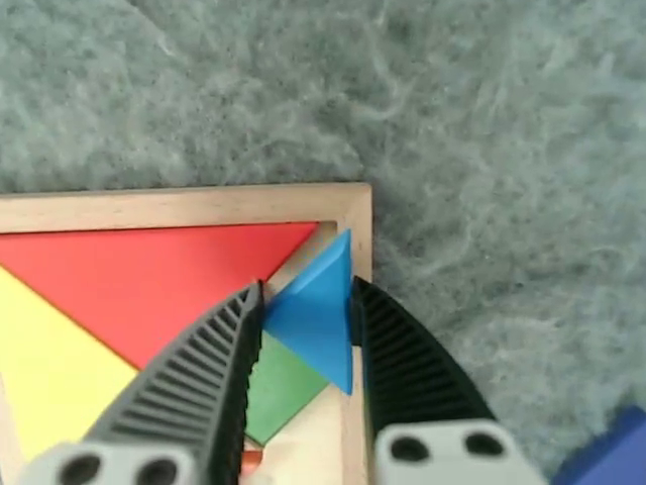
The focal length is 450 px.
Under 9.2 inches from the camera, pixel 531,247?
Yes.
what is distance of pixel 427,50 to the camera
About 4.9 inches.
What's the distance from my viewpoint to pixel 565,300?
About 5.6 inches.
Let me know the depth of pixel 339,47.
About 4.9 inches.
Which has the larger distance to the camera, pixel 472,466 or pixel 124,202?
Pixel 124,202.
